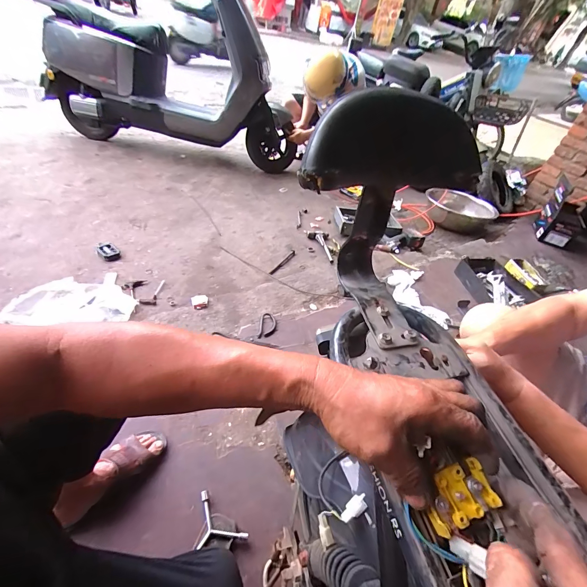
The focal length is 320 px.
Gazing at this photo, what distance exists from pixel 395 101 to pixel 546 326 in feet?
1.552

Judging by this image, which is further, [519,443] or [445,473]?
[519,443]

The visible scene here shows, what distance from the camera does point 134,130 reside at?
2.200 m

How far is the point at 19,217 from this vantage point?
1.404 m

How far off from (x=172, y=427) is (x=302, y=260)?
91.1cm

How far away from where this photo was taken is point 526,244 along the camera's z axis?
5.818 feet

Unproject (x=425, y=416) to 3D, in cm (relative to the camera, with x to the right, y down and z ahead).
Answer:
(8.9, 8.2, 21.6)

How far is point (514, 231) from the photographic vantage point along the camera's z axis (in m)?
1.914

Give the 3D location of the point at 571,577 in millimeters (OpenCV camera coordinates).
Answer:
(150, 153, 173)

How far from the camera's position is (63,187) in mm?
1603

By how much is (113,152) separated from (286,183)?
1.155 metres

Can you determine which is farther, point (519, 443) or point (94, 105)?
point (94, 105)

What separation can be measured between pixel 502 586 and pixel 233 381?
0.194m

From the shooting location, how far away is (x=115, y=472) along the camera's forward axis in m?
0.642

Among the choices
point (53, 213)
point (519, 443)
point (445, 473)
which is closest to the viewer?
point (445, 473)

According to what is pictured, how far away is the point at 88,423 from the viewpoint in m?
0.514

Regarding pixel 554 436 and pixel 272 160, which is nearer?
pixel 554 436

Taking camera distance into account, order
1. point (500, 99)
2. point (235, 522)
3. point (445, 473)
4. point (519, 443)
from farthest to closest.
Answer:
point (500, 99) → point (235, 522) → point (519, 443) → point (445, 473)

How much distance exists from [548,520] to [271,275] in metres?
1.195

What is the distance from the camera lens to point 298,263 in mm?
1460

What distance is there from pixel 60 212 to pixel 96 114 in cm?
84.8

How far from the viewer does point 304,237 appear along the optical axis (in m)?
1.618

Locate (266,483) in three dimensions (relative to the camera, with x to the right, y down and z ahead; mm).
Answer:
(-62, 434, 734)
